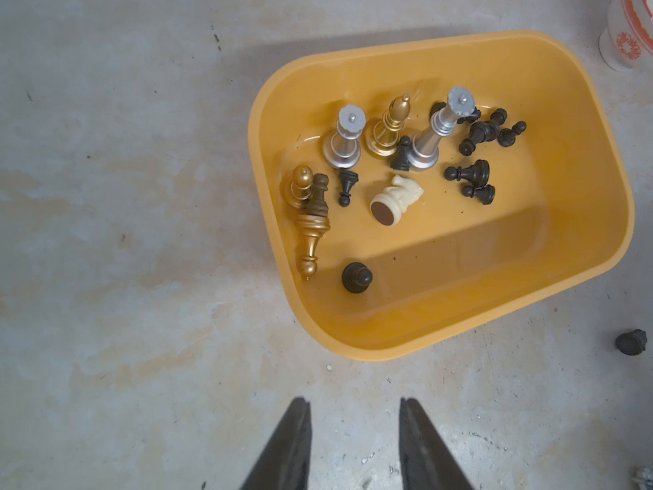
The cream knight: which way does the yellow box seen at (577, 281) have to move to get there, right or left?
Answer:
left
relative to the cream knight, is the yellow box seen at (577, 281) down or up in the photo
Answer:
down
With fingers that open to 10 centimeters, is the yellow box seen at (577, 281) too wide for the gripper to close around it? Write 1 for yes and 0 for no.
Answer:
1
